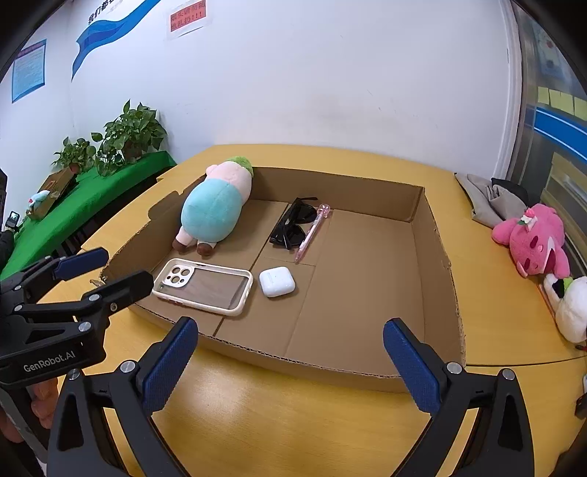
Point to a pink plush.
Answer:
[532, 239]

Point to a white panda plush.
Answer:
(569, 305)

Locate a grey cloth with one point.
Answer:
(492, 200)

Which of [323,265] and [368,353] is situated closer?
[368,353]

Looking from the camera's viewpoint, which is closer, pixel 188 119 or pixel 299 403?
pixel 299 403

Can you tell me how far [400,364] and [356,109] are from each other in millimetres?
839

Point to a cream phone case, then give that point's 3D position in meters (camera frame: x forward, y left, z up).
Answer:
[204,281], at (0.306, 0.123, -0.043)

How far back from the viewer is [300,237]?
0.362m

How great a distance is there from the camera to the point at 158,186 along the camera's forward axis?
60.6cm

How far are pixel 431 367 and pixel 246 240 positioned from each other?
0.342 m

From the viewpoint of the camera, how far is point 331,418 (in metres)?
0.174

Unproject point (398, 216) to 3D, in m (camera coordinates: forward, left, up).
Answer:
(0.401, -0.213, 0.068)

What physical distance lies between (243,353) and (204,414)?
3.75 inches

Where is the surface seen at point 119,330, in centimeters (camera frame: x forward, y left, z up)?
(24.6, 25.1, -11.5)

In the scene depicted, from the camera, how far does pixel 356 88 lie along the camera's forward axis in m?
0.616

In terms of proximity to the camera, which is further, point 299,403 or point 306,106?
point 306,106

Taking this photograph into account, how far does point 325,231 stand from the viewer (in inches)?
15.20

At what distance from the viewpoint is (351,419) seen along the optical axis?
171 mm

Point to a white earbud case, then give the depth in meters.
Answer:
[277,281], 0.276 meters

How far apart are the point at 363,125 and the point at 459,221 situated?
50.2cm

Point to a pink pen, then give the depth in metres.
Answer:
[312,233], 0.373 metres

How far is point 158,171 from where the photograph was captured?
102.2 cm

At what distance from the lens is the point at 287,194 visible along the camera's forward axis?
1.450 feet
